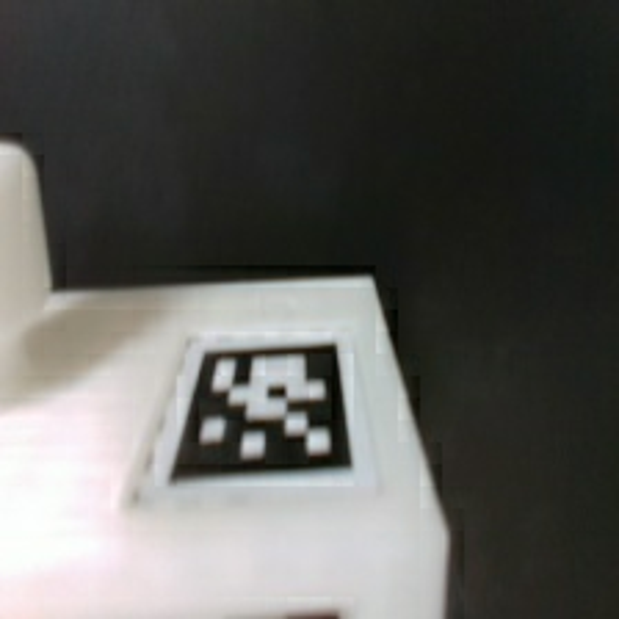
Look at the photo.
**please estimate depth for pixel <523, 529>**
Approx. 4.4 inches

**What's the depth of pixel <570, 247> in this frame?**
Approx. 3.9 inches

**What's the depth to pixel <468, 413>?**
Approx. 4.2 inches

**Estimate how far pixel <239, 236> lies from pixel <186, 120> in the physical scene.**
Approx. 0.7 inches

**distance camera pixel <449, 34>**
Approx. 3.6 inches

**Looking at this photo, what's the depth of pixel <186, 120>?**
Approx. 3.7 inches

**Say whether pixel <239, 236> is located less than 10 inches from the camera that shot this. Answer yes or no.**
Yes

